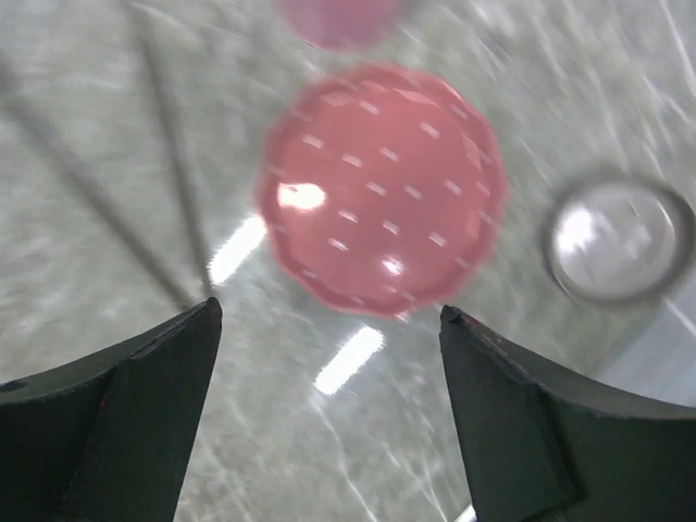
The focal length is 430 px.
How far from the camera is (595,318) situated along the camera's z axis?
38.0 centimetres

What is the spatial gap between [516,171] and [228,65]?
0.829 feet

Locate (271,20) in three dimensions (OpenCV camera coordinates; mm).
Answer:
(-60, -195, 337)

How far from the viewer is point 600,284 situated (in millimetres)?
371

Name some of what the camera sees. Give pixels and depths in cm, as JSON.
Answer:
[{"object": "grey lid", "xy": [619, 241], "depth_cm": 37.0}, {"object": "pink dotted plate", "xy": [381, 189], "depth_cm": 34.7}]

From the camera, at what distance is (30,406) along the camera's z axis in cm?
6.2

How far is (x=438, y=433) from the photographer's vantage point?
38.3cm

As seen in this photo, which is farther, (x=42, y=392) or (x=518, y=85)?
(x=518, y=85)

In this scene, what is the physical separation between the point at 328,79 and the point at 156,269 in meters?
0.207

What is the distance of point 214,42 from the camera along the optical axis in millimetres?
337

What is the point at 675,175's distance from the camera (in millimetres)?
370

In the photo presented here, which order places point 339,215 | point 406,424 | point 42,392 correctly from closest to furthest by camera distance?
point 42,392 < point 339,215 < point 406,424

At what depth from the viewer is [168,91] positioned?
33.8 cm

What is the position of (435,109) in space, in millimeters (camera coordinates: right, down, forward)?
(71, -124, 340)

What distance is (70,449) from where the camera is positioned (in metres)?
0.070

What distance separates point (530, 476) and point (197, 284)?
32.2 centimetres

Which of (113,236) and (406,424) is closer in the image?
(113,236)

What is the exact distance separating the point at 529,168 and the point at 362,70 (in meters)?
0.162
